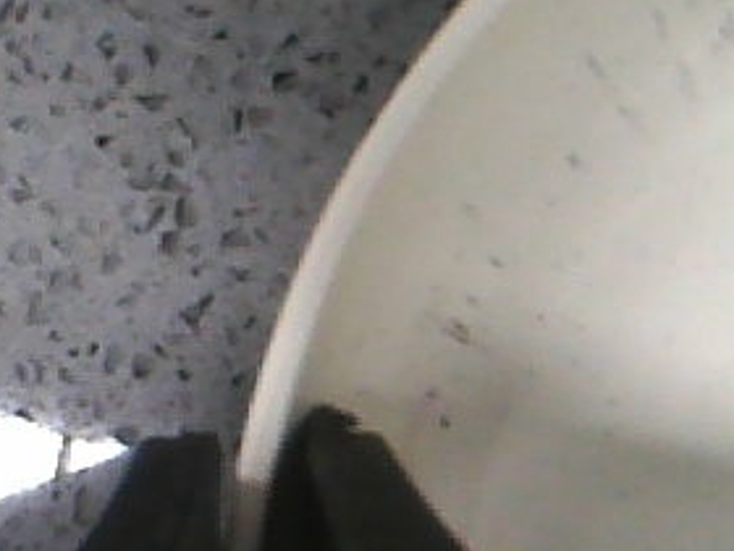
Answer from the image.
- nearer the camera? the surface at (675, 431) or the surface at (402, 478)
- The surface at (402, 478).
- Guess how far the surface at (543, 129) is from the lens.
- 135 millimetres.
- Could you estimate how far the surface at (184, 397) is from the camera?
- 140 millimetres.
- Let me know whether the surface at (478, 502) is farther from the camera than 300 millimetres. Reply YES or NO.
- NO.
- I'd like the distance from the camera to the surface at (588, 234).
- 140 millimetres.
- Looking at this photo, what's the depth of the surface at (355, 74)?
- 140 millimetres.
